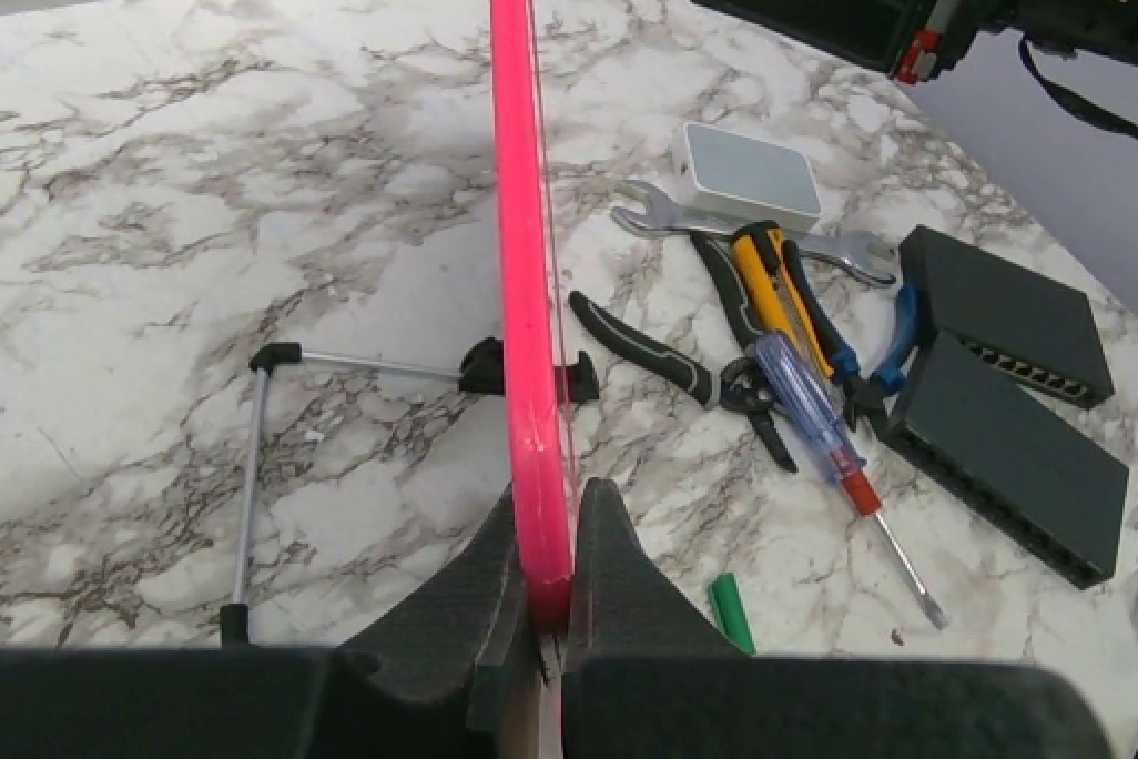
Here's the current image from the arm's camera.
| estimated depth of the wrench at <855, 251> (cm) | 63.1 |
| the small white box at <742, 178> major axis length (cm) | 10.6 |
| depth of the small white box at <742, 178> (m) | 0.599 |
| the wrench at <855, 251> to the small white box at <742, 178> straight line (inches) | 4.1 |
